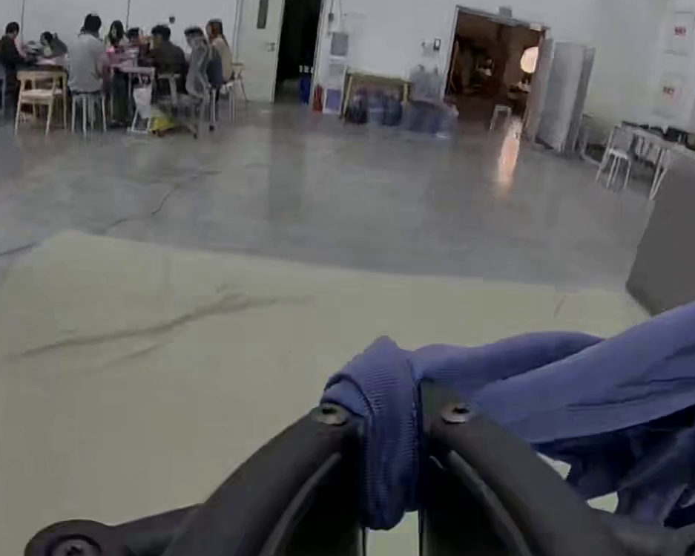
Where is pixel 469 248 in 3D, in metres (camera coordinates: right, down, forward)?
(0.815, -0.187, 2.738)

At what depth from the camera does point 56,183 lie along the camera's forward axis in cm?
274.3

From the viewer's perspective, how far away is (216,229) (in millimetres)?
2519

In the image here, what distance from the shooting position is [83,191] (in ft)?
8.84

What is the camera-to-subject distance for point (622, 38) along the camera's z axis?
5581mm

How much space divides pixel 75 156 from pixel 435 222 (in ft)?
10.68

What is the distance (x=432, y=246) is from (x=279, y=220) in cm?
101.8

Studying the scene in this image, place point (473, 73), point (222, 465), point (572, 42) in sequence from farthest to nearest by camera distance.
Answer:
point (473, 73)
point (572, 42)
point (222, 465)

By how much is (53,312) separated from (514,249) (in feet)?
8.86

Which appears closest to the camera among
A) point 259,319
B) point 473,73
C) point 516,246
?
point 259,319

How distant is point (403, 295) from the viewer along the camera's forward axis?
1180 mm

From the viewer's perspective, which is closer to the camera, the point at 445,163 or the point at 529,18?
the point at 445,163

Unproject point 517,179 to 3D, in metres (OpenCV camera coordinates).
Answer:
(1.894, -1.066, 4.351)

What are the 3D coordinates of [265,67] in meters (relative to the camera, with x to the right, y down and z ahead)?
(-1.394, -3.316, 6.140)

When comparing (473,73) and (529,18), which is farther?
(473,73)

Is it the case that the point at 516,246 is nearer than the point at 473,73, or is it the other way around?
the point at 516,246

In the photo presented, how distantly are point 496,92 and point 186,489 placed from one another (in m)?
8.01

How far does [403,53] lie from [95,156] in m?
4.79

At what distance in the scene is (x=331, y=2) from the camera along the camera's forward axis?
5.50 meters

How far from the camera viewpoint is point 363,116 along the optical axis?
19.304ft

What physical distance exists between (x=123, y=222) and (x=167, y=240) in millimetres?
384

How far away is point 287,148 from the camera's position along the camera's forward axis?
431.3 centimetres

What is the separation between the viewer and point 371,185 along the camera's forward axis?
11.748 ft
